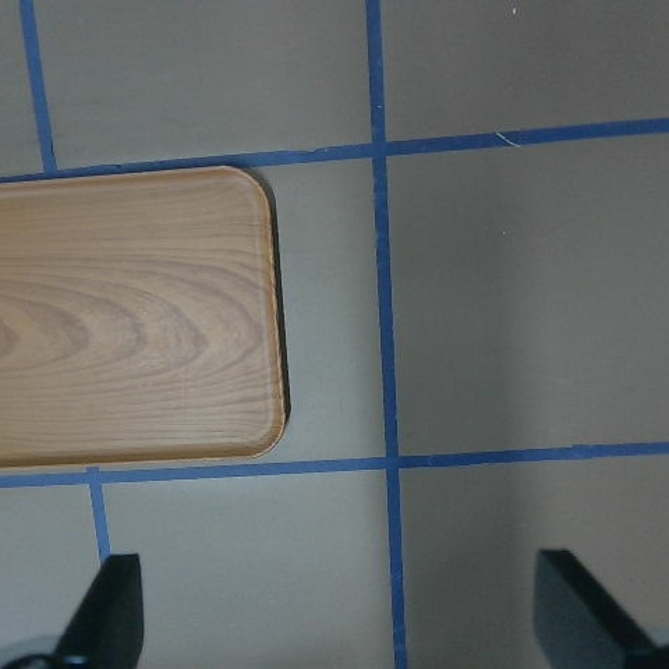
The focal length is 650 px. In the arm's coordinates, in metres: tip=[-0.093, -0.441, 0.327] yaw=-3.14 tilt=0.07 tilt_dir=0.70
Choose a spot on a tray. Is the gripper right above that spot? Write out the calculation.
Tray: pixel (71, 319)
Spot straight below the gripper: (325, 342)
Gap right in the image ≈ -0.197 m
Gap up in the image ≈ 0.020 m
Image right, in the arm's axes = (cos(yaw), sin(yaw)) = (cos(-3.14), sin(-3.14)) = (-1.000, -0.002)
Image up, in the arm's axes = (-sin(yaw), cos(yaw)) = (0.002, -1.000)
Move = gap right × image right + gap up × image up = -0.197 × (-1.000, -0.002) + 0.020 × (0.002, -1.000) = (0.197, -0.020) m
Goal = tip + move = (-0.093, -0.441) + (0.197, -0.020) = (0.104, -0.461) m
Distance to move = √(0.197² + (-0.020)²) = 0.198 m
Lined up (within 0.02 m)? 0.198 ≥ 0.02, so no
